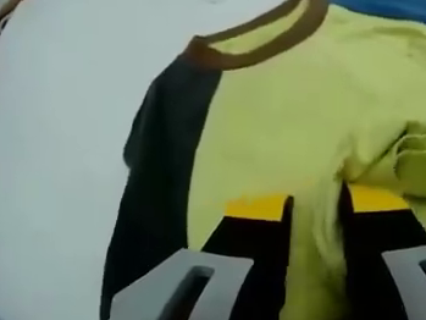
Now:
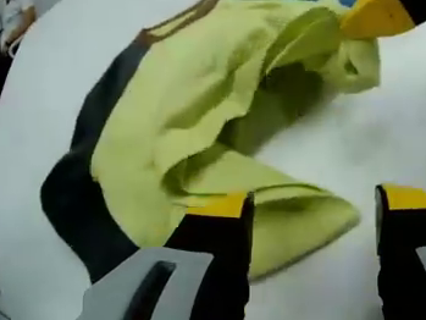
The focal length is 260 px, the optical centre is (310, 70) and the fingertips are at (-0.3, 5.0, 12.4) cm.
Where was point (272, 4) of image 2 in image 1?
[412, 31]
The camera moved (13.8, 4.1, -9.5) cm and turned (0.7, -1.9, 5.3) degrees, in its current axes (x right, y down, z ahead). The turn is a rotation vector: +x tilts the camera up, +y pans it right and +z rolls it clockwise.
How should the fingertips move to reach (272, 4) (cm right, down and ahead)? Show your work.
In image 1: (412, 31)
Lens distortion: small
Corrected for the turn = (412, 31) rotated by (-0.7, 1.9, -5.3) degrees = (418, 24)
Disparity in x = 418 - 272 = 146 px
Pixels from centre = 418 - 310 = 108 px
Depth = (focal length * move right - pixels from centre * move ahead) / disparity = (260 * 13.8 - 108 * (-9.5)) / 146 = (3588 - (-1026)) / 146 = 4614 / 146 = 31.6 cm
Right of the camera ≈ -4.7 cm
Down from the camera ≈ -8.3 cm
Offset = (right, down, depth) - fingertips = (-4.7, -8.3, 31.6) - (-0.3, 5.0, 12.4) = (-4.4, -13.3, 19.2) cm
Is that point where the fingertips would close? no
